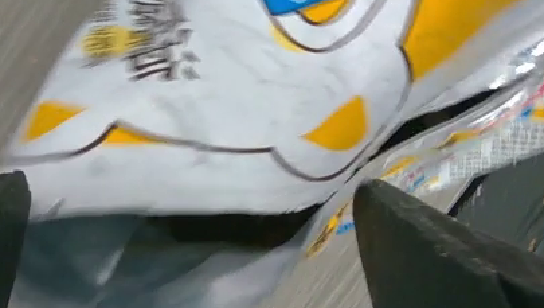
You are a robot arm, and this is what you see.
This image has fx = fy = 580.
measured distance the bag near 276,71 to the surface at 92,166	7 centimeters
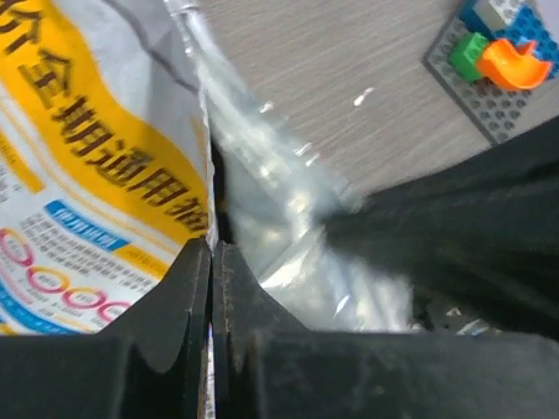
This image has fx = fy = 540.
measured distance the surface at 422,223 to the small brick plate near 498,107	48 centimeters
